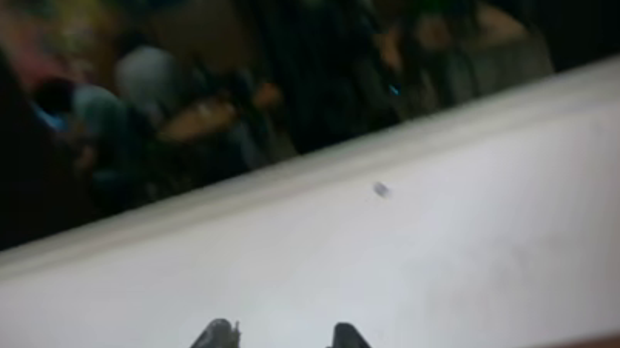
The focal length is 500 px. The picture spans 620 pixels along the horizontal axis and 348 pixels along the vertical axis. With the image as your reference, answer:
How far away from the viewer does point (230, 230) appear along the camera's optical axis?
0.73 metres

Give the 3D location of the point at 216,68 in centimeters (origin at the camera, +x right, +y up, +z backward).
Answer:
(-38.6, 43.5, -203.5)

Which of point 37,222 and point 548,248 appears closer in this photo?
point 548,248

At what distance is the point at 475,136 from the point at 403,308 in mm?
289

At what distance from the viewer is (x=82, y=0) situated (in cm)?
198.3

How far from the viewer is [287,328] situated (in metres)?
0.80

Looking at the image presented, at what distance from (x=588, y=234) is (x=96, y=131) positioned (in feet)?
7.31

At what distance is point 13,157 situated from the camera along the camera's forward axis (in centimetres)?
153.2

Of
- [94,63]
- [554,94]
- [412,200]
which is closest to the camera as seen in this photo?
[554,94]

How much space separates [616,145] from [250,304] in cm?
55.1

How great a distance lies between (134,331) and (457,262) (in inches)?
20.85

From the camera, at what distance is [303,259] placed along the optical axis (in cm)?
74.3

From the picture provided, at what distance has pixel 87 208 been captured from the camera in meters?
1.67

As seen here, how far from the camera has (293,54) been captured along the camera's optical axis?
1801mm

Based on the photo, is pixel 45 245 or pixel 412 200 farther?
pixel 45 245

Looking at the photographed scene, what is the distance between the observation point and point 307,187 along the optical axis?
0.69m

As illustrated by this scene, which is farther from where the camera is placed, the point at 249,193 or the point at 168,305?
the point at 168,305

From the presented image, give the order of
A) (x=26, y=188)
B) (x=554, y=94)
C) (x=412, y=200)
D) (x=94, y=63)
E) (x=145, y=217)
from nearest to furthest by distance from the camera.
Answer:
(x=554, y=94) < (x=412, y=200) < (x=145, y=217) < (x=26, y=188) < (x=94, y=63)

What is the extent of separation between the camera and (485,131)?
0.64 m

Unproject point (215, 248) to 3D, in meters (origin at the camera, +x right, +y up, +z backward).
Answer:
(-0.142, -0.111, -0.745)

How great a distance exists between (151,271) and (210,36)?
4.563ft

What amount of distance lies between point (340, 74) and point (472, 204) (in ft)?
3.85

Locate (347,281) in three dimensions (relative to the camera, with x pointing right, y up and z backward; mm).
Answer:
(55, -159, -754)
